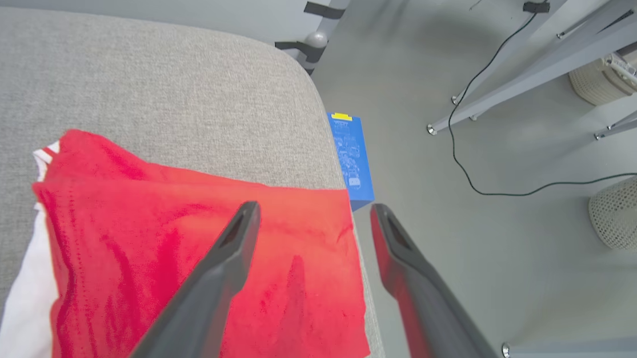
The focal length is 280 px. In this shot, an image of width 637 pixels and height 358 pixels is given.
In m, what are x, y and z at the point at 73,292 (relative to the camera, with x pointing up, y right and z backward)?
(-0.059, -0.127, -0.135)

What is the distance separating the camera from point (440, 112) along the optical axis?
1.22m

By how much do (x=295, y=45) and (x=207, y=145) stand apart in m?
0.38

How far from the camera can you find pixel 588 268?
3.893ft

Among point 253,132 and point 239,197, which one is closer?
point 239,197

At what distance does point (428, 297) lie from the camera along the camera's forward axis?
0.237ft

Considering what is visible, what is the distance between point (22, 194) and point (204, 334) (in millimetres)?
189

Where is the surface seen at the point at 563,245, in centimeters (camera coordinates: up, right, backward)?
(-28.6, 104.4, -122.2)

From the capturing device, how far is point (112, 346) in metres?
0.14

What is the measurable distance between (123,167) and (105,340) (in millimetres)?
104

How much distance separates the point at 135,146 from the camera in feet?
0.67

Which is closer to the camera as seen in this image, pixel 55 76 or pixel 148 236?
pixel 148 236

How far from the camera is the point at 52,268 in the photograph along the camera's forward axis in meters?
0.14

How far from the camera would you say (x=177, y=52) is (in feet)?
0.86

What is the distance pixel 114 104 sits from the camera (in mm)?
211

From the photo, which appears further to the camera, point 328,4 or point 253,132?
point 328,4

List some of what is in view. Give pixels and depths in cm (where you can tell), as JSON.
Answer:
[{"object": "blue box", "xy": [351, 157]}, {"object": "black cable", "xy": [481, 193]}, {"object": "garment", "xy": [127, 248], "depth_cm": 15.0}]

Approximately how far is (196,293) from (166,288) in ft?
0.36
